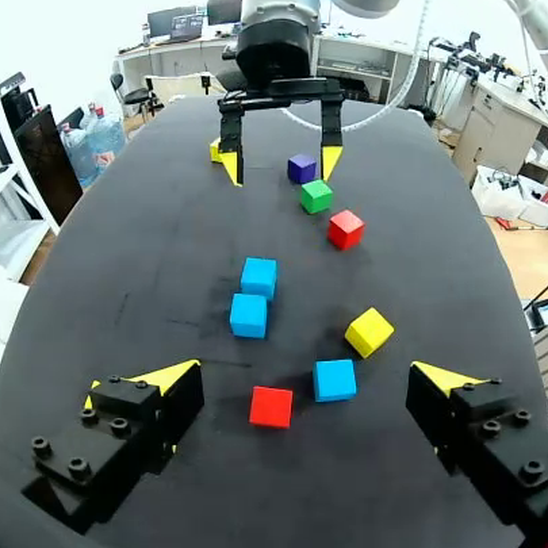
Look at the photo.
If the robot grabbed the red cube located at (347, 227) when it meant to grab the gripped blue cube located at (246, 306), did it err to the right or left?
Right.

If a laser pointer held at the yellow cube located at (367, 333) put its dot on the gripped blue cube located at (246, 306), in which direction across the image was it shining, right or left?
Left.

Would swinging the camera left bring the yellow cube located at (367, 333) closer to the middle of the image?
No.

